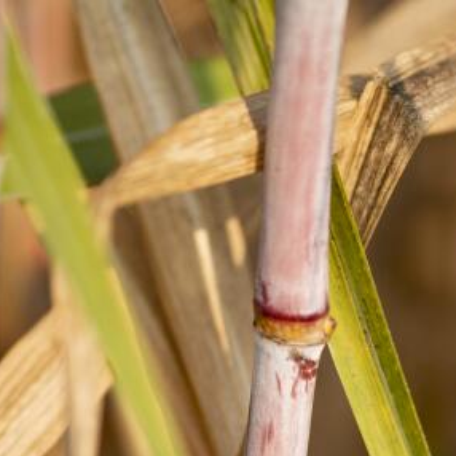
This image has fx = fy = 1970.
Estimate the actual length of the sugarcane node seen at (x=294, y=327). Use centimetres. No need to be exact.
3 cm

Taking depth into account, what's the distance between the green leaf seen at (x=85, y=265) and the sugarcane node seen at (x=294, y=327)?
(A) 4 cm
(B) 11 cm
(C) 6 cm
B

